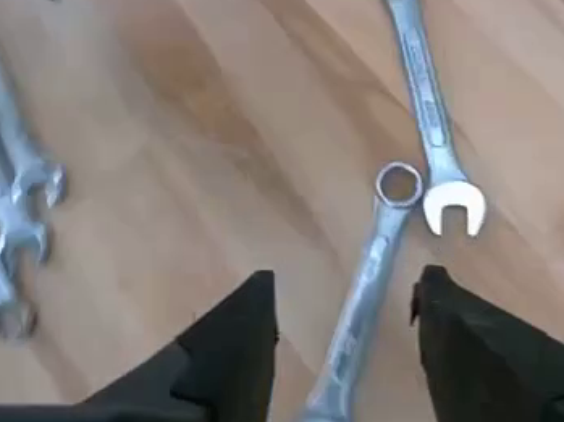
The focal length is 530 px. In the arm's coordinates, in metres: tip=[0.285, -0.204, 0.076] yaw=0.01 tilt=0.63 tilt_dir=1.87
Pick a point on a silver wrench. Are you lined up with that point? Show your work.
Silver wrench: at (351, 314)
Spot straight below the gripper: (378, 315)
Gap right in the image ≈ -0.010 m
Gap up in the image ≈ 0.001 m
Image right, in the arm's axes = (cos(yaw), sin(yaw)) = (cos(0.01), sin(0.01)) = (1.000, 0.010)
Image up, in the arm's axes = (-sin(yaw), cos(yaw)) = (-0.010, 1.000)
Move = gap right × image right + gap up × image up = -0.010 × (1.000, 0.010) + 0.001 × (-0.010, 1.000) = (-0.010, 0.001) m
New position = tip + move = (0.285, -0.204) + (-0.010, 0.001) = (0.275, -0.203) m
Length of the move = √((-0.010)² + 0.001²) = 0.010 m
Lined up (within 0.02 m)? 0.010 < 0.02, so yes
